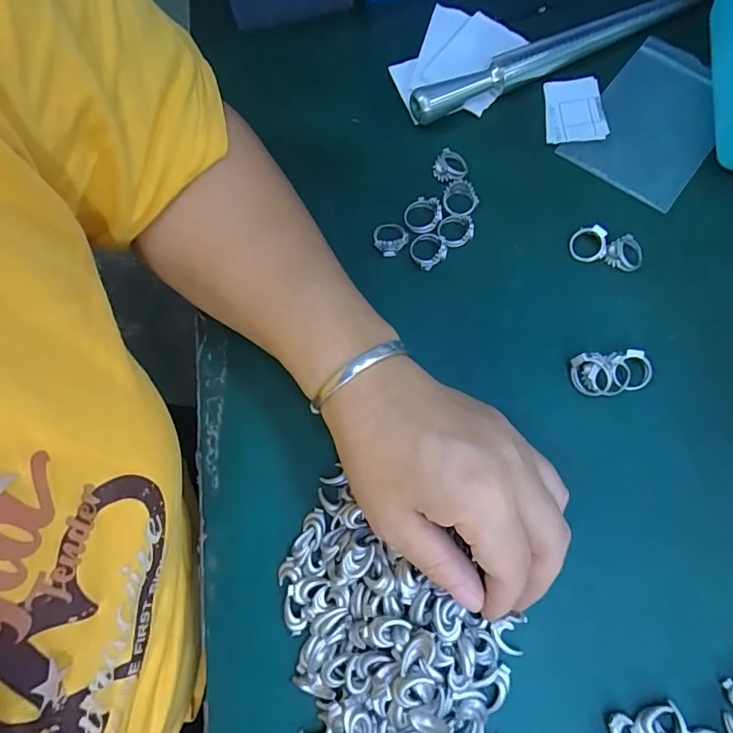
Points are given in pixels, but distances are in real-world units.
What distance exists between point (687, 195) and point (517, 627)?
273mm

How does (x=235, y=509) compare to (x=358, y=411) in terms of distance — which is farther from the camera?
(x=235, y=509)

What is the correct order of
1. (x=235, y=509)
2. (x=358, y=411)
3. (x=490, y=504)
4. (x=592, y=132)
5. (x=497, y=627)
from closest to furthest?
1. (x=490, y=504)
2. (x=358, y=411)
3. (x=497, y=627)
4. (x=235, y=509)
5. (x=592, y=132)

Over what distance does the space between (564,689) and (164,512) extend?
201mm

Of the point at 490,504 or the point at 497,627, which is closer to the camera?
the point at 490,504

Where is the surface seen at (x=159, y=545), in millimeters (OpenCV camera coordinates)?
(-90, 78, 211)

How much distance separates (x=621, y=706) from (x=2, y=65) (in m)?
0.344

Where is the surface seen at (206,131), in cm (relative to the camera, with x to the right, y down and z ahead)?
(-7.6, -11.2, 22.7)

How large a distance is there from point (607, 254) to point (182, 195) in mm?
239

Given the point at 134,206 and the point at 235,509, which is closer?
the point at 134,206

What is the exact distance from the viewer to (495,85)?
0.315 meters

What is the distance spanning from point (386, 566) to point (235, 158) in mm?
215

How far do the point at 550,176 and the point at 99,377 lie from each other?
281 millimetres

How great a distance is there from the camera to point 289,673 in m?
0.233

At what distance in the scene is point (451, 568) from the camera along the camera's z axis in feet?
0.683

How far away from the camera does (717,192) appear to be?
0.962 feet

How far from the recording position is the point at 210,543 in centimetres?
25.6

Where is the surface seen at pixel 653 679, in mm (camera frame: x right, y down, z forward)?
(134, 147, 223)

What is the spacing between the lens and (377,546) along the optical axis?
9.36 inches

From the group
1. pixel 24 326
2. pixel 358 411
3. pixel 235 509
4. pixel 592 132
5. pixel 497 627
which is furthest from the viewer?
pixel 592 132

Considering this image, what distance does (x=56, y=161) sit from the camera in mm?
176

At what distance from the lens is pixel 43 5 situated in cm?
15.5

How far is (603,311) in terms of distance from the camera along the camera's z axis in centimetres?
27.6
